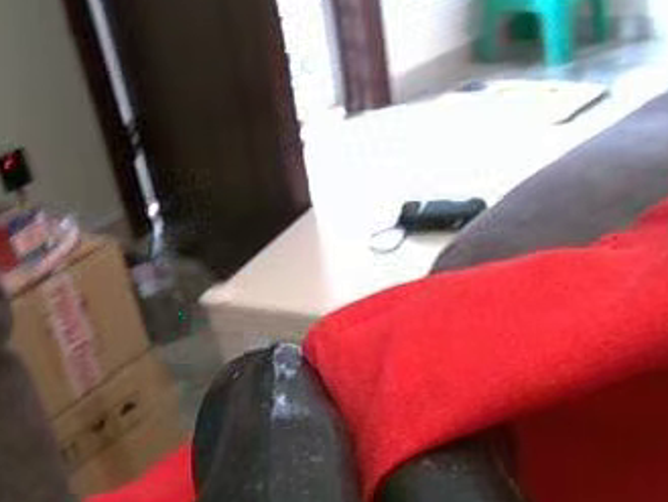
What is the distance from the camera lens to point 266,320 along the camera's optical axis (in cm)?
103.0

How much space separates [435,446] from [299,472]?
1.2 cm

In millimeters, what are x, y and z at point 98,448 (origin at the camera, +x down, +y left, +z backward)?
(279, 336, -1126)

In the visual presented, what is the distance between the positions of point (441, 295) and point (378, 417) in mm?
15

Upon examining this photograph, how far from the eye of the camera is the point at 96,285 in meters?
1.105

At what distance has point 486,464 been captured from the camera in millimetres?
64

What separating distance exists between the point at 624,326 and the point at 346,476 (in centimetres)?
2.7

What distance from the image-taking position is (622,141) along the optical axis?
2.334ft

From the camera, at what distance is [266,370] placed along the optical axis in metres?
0.075

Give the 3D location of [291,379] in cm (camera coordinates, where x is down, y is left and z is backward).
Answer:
(1.2, 0.4, -7.4)

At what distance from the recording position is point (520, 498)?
63 mm

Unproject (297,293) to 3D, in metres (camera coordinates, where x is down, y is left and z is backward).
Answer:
(0.054, 0.048, -1.033)

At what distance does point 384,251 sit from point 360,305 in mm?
1006

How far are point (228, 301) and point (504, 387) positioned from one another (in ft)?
3.285

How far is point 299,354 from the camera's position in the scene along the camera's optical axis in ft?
0.266

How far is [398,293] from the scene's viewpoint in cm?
8.2

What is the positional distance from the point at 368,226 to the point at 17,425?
0.560 meters

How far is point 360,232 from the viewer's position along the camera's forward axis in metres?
1.157
